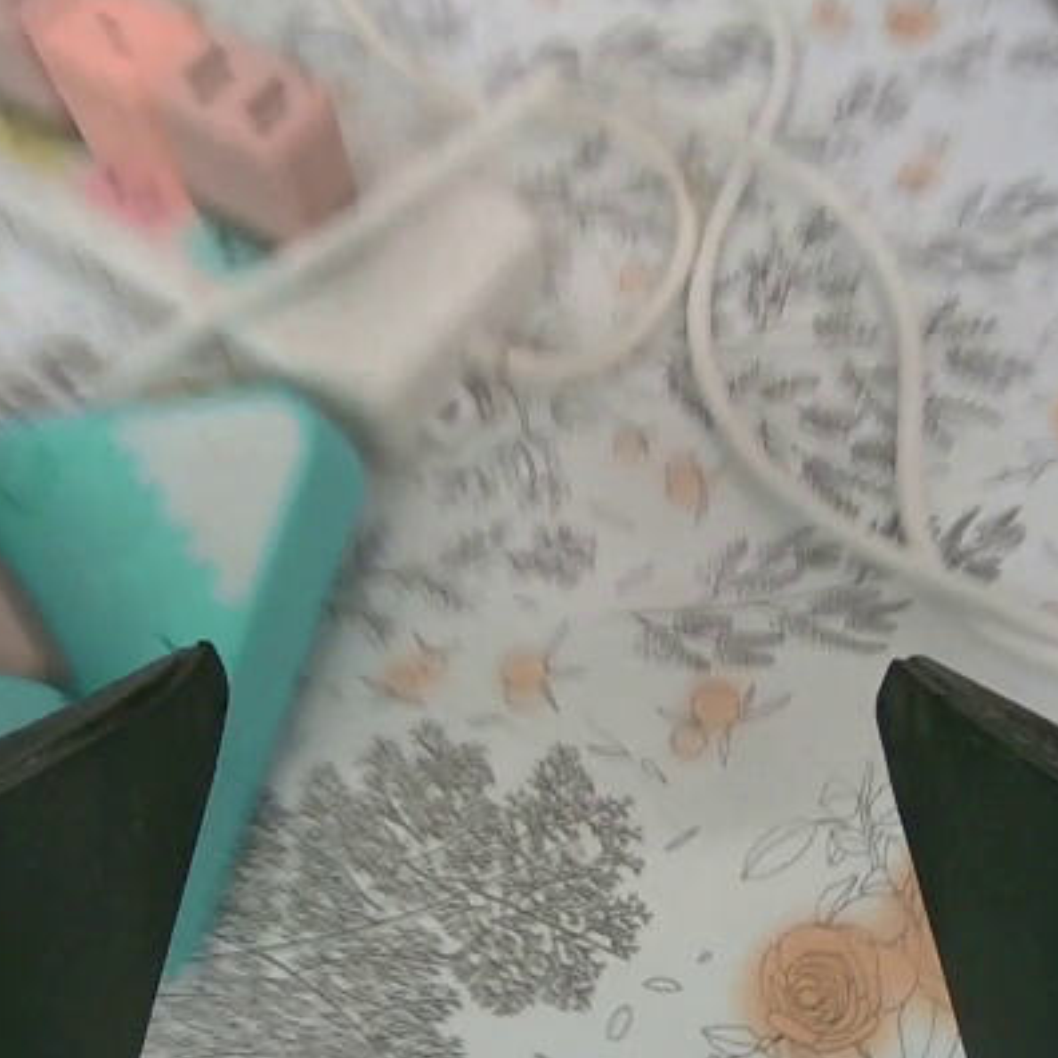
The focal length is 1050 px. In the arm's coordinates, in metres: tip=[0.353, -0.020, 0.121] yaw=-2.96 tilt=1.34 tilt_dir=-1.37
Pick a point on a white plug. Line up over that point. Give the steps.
White plug: pixel (399, 289)
Spot straight below the gripper: (577, 834)
Gap right in the image ~ -0.045 m
Gap up in the image ~ 0.130 m
Image right, in the arm's axes = (cos(yaw), sin(yaw)) = (cos(-2.96), sin(-2.96)) = (-0.984, -0.181)
Image up, in the arm's axes = (-sin(yaw), cos(yaw)) = (0.181, -0.984)
Move = gap right * image right + gap up * image up = -0.045 * (-0.984, -0.181) + 0.130 * (0.181, -0.984) = (0.068, -0.120) m
Goal = tip + move = (0.353, -0.020) + (0.068, -0.120) = (0.421, -0.140) m
Length of the move = sqrt(0.068**2 + (-0.120)**2) = 0.138 m
Already lined up (within 0.02 m)? 0.138 >= 0.02, so no
